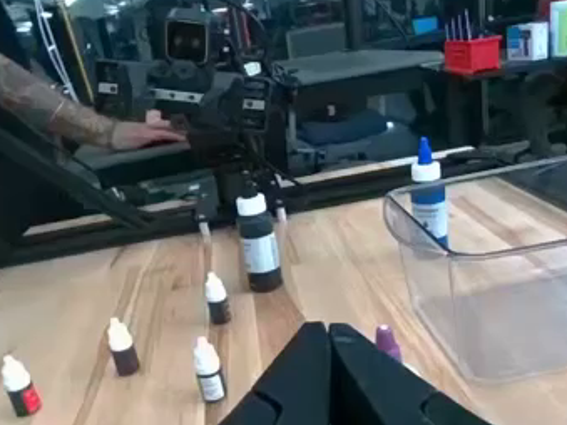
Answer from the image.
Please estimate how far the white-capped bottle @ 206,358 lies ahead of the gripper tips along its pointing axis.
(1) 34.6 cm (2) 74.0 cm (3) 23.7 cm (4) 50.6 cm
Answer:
3
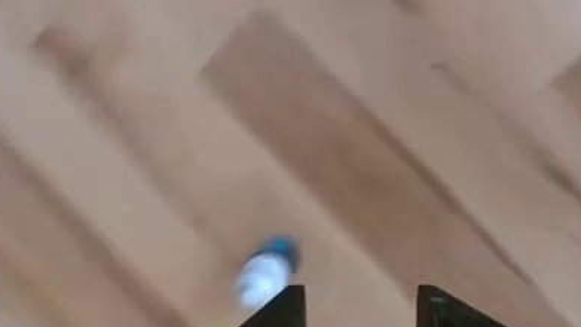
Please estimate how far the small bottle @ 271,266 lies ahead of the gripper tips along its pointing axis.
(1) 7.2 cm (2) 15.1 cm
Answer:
1
